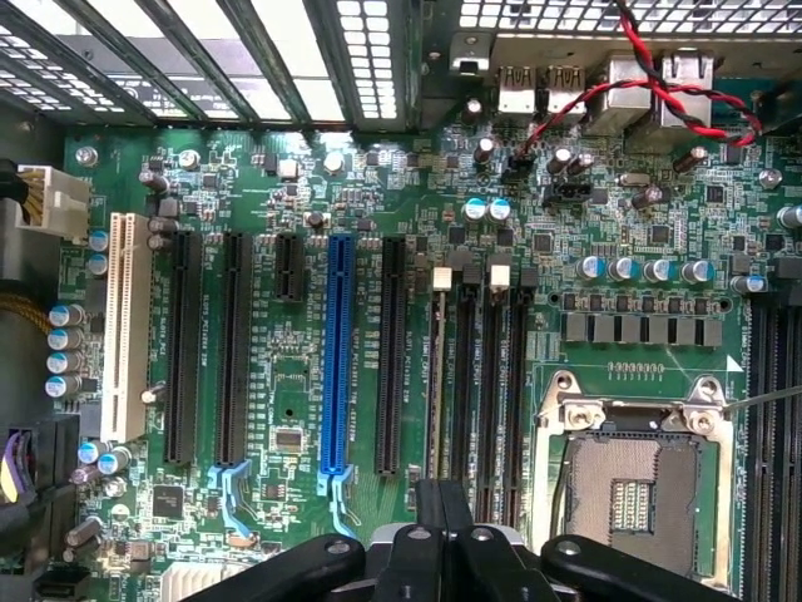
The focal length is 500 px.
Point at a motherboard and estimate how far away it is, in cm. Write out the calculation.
Position in the image: (313, 322)
Opposite edges: (52, 362), (772, 352)
Apparent size = sqrt((772 - 52)**2 + (362 - 352)**2) = 720 px
Actual size ~ 27.8 cm
Depth = focal length * actual size / apparent size = 500 * 27.8 / 720 = 19.3 cm
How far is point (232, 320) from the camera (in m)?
0.190
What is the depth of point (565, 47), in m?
0.163
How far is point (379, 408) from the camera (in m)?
0.189
